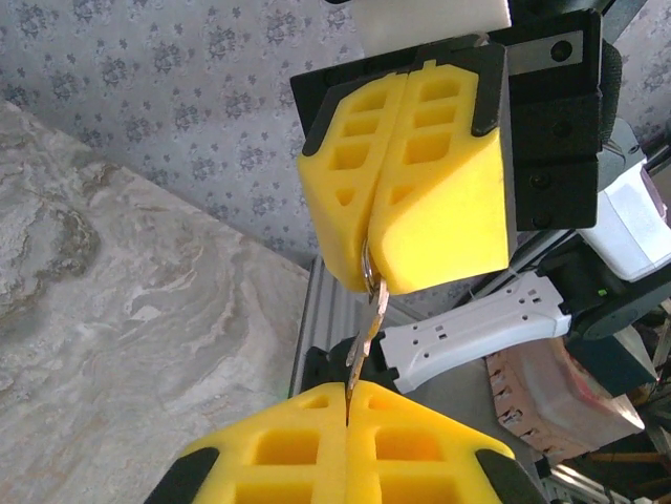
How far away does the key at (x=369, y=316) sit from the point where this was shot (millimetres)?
90 mm

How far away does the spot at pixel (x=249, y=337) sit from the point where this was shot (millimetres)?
558 mm

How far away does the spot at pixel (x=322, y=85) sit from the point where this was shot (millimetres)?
149 mm

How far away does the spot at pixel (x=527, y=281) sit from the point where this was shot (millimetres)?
443 mm

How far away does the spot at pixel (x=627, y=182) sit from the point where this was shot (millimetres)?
302 mm

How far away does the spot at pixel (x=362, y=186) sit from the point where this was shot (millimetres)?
92 mm

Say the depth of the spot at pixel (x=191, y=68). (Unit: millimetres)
598 mm

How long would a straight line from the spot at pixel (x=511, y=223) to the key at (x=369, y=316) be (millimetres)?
46 mm

